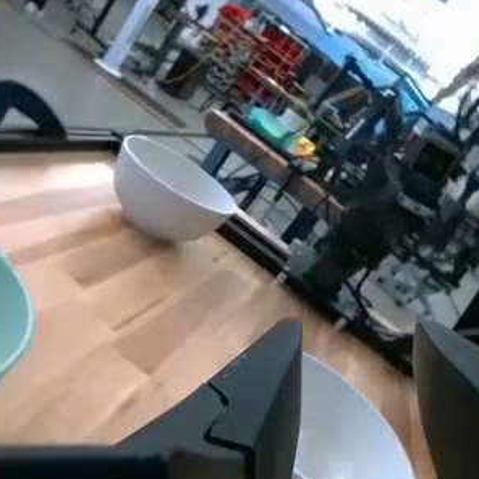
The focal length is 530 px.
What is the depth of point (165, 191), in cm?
55.7
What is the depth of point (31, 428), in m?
0.293
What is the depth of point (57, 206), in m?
0.526
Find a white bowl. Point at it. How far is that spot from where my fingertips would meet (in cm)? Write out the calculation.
Where the fingertips would meet: pixel (367, 347), depth ≈ 11.0 cm
White bowl: pixel (177, 203), depth ≈ 56.5 cm
Ahead = object depth - fingertip depth = 56.5 - 11.0 = 45.5 cm
Right of the fingertips ≈ -16.3 cm
Down from the fingertips ≈ -7.5 cm
Distance = sqrt(ahead^2 + right^2 + down^2) = sqrt(45.5^2 + (-16.3)^2 + (-7.5)^2) = 48.9 cm
